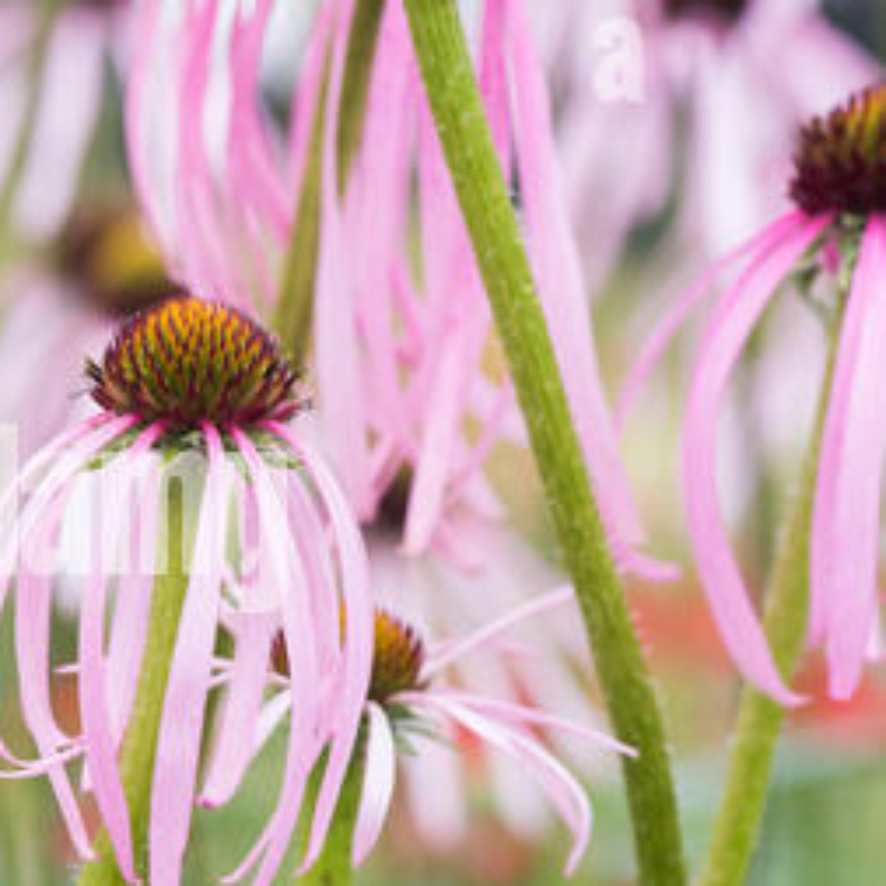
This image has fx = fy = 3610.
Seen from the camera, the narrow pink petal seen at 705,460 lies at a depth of 41.9 cm.
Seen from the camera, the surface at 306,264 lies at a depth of 44.1 cm.
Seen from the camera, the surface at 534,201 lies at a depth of 41.9 cm.
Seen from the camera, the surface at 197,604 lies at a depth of 38.0 cm.
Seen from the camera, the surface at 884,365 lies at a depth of 40.9 cm.
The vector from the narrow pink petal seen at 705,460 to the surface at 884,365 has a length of 2.3 cm.
